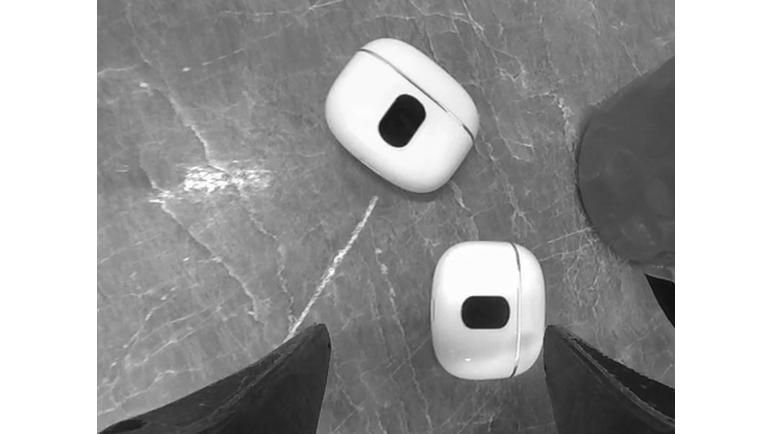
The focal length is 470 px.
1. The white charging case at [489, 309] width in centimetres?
4.4 cm
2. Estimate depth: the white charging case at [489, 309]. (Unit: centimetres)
17.2 cm
